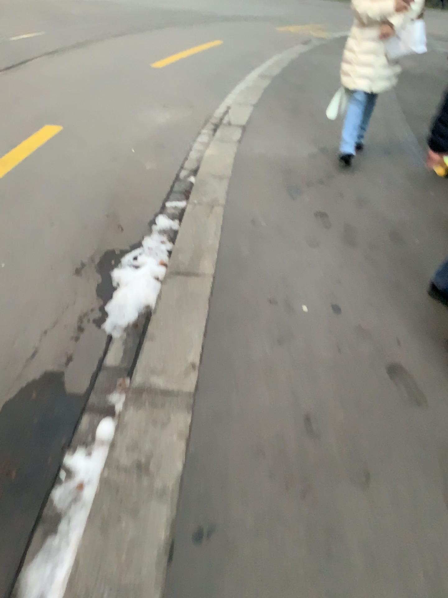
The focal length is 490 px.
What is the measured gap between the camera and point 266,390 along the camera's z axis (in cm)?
178

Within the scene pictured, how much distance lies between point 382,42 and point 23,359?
310 cm

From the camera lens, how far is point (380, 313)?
2221 mm

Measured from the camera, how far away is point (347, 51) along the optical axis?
3.62 metres

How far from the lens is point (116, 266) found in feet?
8.49

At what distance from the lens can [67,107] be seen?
4.98m

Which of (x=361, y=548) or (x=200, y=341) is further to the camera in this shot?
(x=200, y=341)

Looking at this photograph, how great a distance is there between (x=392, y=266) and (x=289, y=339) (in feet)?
2.88

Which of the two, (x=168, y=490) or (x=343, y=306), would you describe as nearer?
(x=168, y=490)

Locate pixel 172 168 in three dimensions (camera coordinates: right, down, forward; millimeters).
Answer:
(-393, -968, 3836)

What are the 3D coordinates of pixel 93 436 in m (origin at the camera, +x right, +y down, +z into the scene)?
(-0.45, 0.50, 1.69)

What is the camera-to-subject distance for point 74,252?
269cm

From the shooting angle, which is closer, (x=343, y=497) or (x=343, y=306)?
(x=343, y=497)

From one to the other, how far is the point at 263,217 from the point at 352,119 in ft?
4.39

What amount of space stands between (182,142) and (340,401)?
3.21 metres

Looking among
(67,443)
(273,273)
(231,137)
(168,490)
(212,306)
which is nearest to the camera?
(168,490)

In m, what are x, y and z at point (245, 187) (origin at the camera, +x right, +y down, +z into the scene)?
(0.15, -0.73, 3.40)

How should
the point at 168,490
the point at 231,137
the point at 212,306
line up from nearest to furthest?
the point at 168,490 → the point at 212,306 → the point at 231,137

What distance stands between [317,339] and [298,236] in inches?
35.9

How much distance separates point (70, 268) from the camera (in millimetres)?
2551

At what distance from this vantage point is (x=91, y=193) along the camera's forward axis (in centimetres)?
333

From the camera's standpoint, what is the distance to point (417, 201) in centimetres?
338

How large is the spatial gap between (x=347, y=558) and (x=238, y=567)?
0.29 meters
